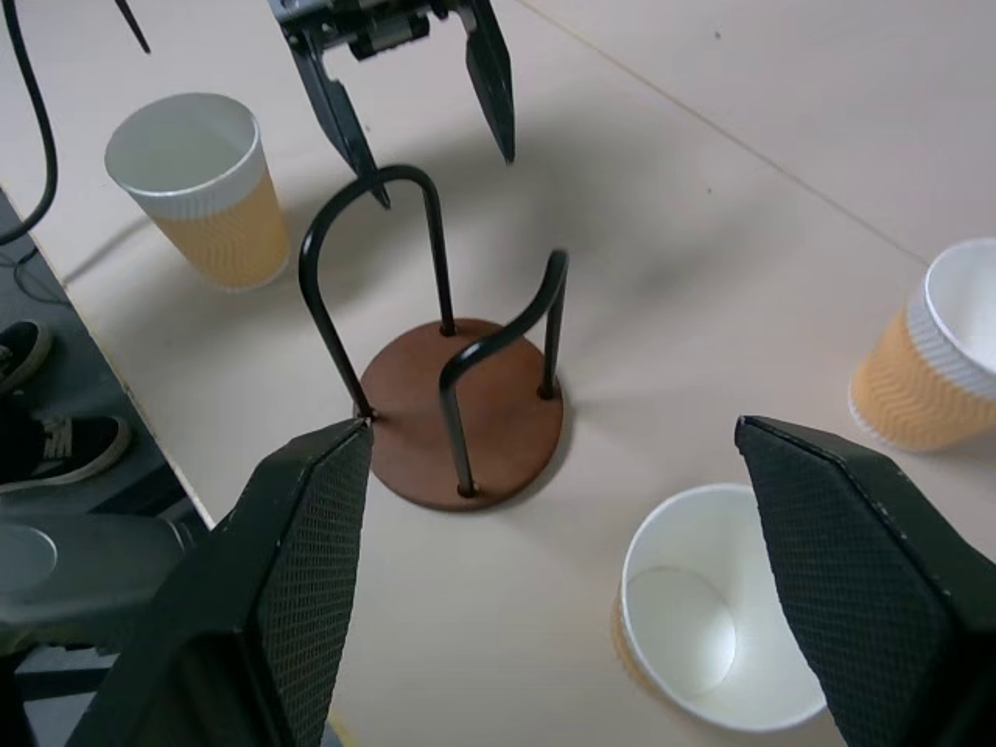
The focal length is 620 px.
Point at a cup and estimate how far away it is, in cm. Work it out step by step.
Location: (184, 154)
Endpoints: (164, 231), (260, 143)
Apparent size = √((260 − 164)² + (231 − 143)²) = 130 px
Physical size ≈ 6.5 cm
Depth = focal length × physical size / apparent size = 620 × 6.5 / 130 = 31.0 cm
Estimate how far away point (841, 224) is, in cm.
37.4
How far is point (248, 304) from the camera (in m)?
0.356
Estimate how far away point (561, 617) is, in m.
0.267
